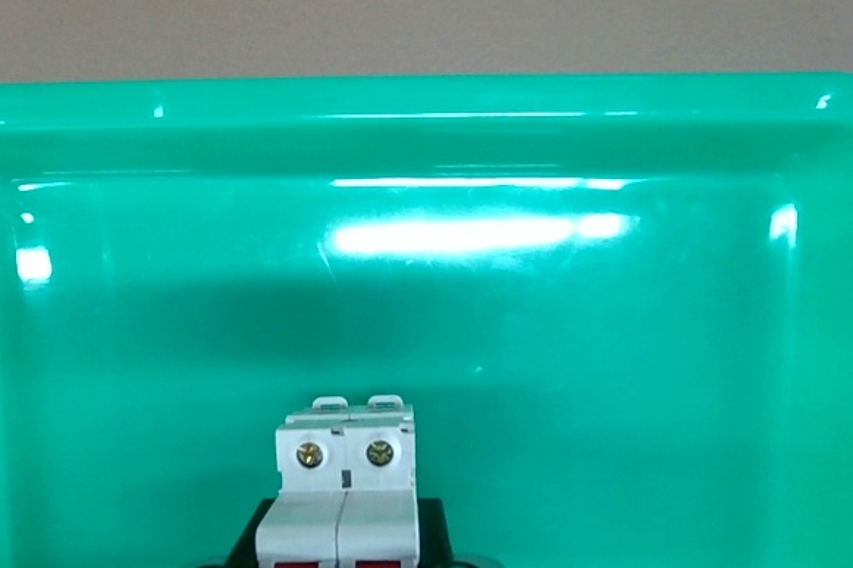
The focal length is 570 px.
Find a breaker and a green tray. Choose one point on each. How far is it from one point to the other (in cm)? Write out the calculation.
Breaker: at (339, 532), depth: about 12.2 cm
Green tray: at (593, 269), depth: about 19.8 cm
Gap in the image plane: about 10.4 cm
Depth gap = 19.8 - 12.2 = 7.6 cm
Total distance = sqrt(gap in the image plane^2 + depth gap^2) = sqrt(10.4^2 + 7.6^2) = 12.9 cm
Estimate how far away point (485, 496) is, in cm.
20.6
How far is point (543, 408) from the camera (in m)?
0.20
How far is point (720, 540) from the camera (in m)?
0.21
